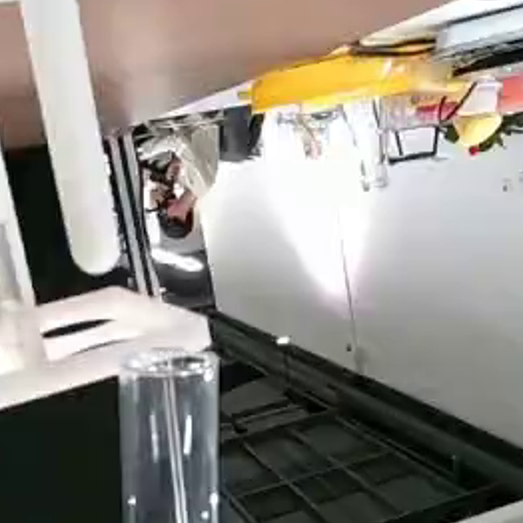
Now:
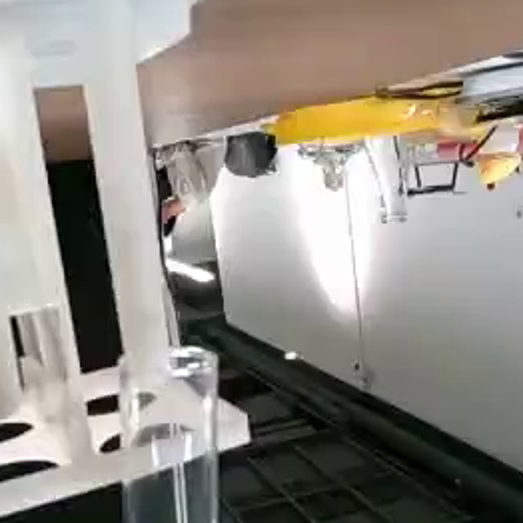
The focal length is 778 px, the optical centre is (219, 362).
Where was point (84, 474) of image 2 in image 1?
[37, 381]
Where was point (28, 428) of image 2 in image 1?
out of view
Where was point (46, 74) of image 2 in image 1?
out of view
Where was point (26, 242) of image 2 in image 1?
out of view
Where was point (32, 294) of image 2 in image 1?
out of view
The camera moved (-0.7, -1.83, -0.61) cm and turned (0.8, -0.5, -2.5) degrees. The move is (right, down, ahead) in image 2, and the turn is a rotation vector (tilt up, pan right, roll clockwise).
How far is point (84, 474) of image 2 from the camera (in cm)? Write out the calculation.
Same point in image 1: (37, 381)
Lens distortion: small
Without the rotation = (37, 381) rotated by (-0.8, 0.5, 2.5) degrees = (43, 384)
Parallax in y = 384 - 474 = -90 px
Pixels from centre = 384 - 362 = 22 px
Depth = (focal length * move down - pixels from centre * move ahead) / parallax = (778 * (-1.83) - 22 * (-0.61)) / (-90) = (-1423.74 - (-13.42)) / (-90) = -1410.32 / (-90) = 15.7 cm
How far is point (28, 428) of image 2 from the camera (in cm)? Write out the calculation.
Same point in image 1: out of view, so can't triangulate
Depth by eye ≈ 19.5 cm
